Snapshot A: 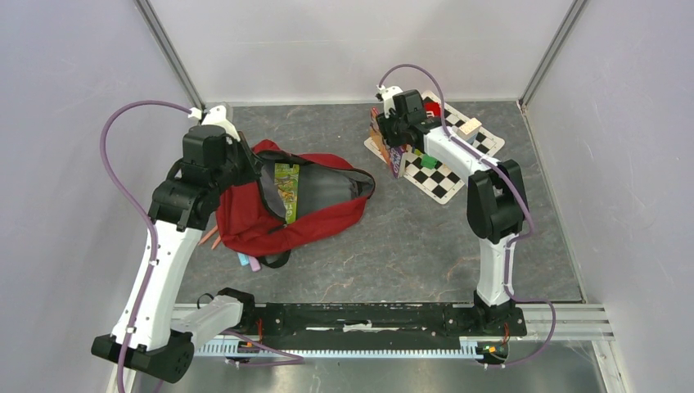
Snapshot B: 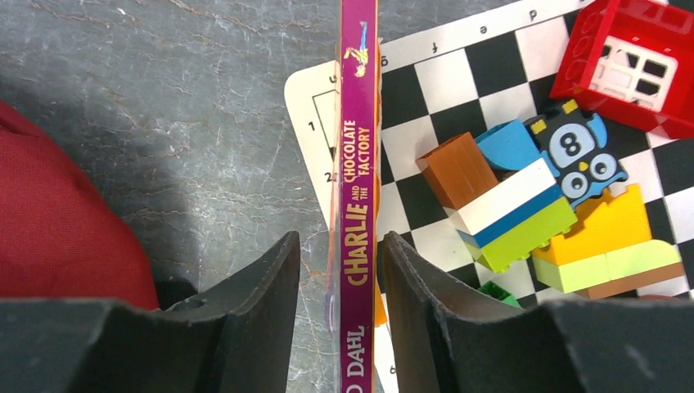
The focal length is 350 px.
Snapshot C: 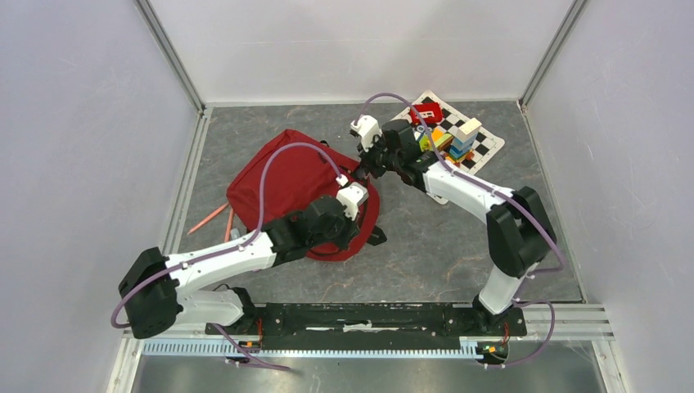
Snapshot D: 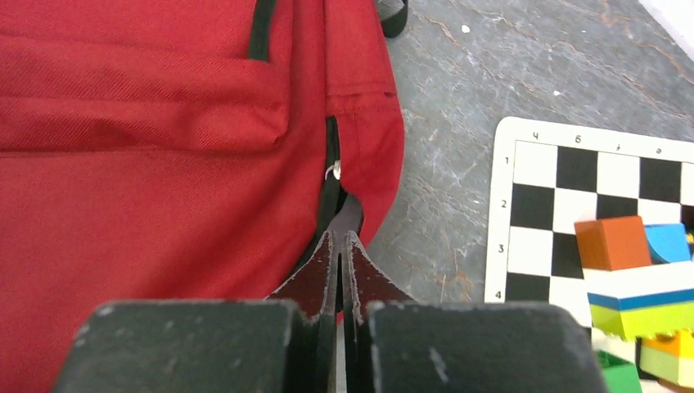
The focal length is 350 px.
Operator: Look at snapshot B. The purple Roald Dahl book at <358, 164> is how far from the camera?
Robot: ~122 millimetres
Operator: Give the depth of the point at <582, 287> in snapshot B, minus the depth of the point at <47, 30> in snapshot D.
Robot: 53 millimetres
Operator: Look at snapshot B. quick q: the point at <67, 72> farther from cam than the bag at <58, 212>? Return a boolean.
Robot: True
